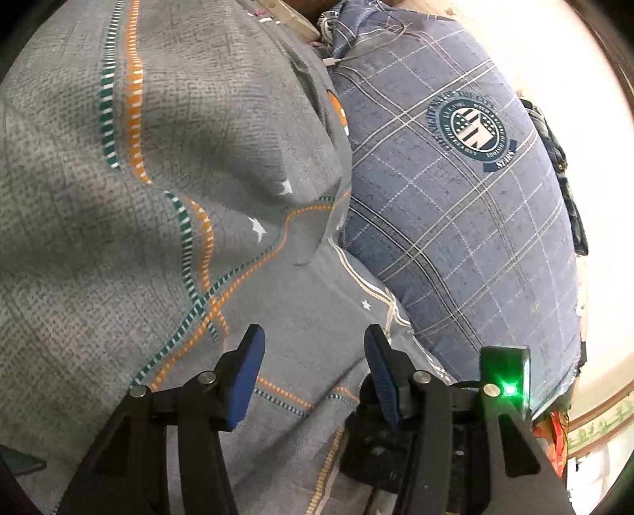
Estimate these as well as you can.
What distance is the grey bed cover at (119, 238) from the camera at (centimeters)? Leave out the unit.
5.5
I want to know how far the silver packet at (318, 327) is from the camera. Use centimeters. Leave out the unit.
Silver packet not found
